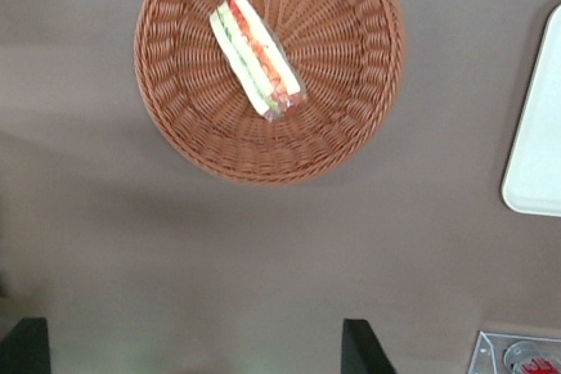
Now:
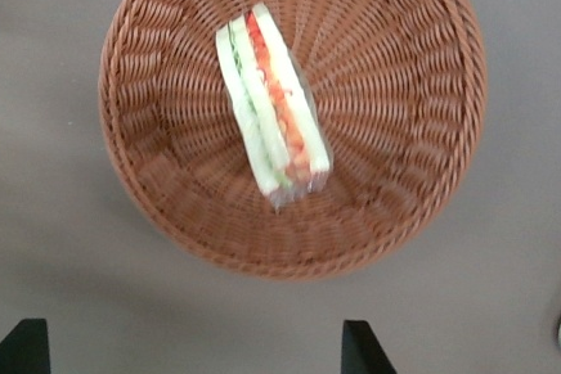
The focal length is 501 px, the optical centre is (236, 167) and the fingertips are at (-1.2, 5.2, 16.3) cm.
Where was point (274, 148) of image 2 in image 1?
[262, 84]
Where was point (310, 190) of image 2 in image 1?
[289, 105]
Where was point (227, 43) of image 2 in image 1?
[218, 22]
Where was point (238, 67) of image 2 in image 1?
[229, 37]
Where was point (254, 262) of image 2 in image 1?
[266, 174]
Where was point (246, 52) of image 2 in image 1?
[232, 25]
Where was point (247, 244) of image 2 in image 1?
[259, 163]
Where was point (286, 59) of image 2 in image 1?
[260, 25]
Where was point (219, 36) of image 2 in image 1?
[212, 18]
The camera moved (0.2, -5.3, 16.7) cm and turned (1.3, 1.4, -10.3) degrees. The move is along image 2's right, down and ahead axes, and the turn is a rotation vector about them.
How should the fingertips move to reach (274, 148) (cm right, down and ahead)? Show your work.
Same point in image 1: (262, 84)
Lens distortion: small
With the camera's turn undone = (262, 84) rotated by (-1.3, -1.4, 10.3) degrees = (263, 101)
Parallax in y = 101 − 148 = -47 px
Pixels from centre = 101 − 167 = -66 px
Depth = (focal length × move down − pixels from centre × move ahead) ÷ parallax = (501 × (-5.3) − (-66) × 16.7) ÷ (-47) = (-2655.3 − (-1102.2)) ÷ (-47) = -1553.1 ÷ (-47) = 33.0 cm
Right of the camera = (x − centre x) × depth ÷ focal length = (274 − 236) × 33.0 ÷ 501 = 2.5 cm
Down from the camera = (y − centre y) × depth ÷ focal length = (148 − 167) × 33.0 ÷ 501 = -1.3 cm
Offset = (right, down, depth) − fingertips = (2.5, -1.3, 33.0) − (-1.2, 5.2, 16.3) = (3.7, -6.5, 16.7) cm
Would closing now pinch that exact spot? no
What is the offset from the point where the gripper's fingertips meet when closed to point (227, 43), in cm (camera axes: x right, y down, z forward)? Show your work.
Same point in image 1: (218, 22)
Lens distortion: small
With the camera's turn undone = (218, 22) rotated by (-1.3, -1.4, 10.3) degrees = (231, 32)
Parallax in y = 32 − 43 = -11 px
Pixels from centre = 32 − 167 = -135 px
Depth = (focal length × move down − pixels from centre × move ahead) ÷ parallax = (501 × (-5.3) − (-135) × 16.7) ÷ (-11) = (-2655.3 − (-2254.5)) ÷ (-11) = -400.8 ÷ (-11) = 36.4 cm
Right of the camera = (x − centre x) × depth ÷ focal length = (227 − 236) × 36.4 ÷ 501 = -0.7 cm
Down from the camera = (y − centre y) × depth ÷ focal length = (43 − 167) × 36.4 ÷ 501 = -9.0 cm
Offset = (right, down, depth) − fingertips = (-0.7, -9.0, 36.4) − (-1.2, 5.2, 16.3) = (0.5, -14.2, 20.1) cm
Would closing now pinch that exact spot? no
